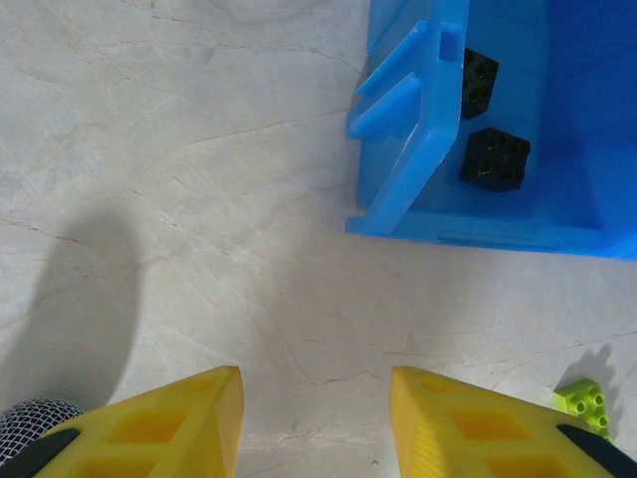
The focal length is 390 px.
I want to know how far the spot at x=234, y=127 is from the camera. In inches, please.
8.9 in
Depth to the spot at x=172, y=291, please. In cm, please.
22.1 cm
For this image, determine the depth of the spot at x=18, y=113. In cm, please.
20.2 cm
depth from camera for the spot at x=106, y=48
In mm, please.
210 mm
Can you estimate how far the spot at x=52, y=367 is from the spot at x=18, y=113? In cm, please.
13.6 cm
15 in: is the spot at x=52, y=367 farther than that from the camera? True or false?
False
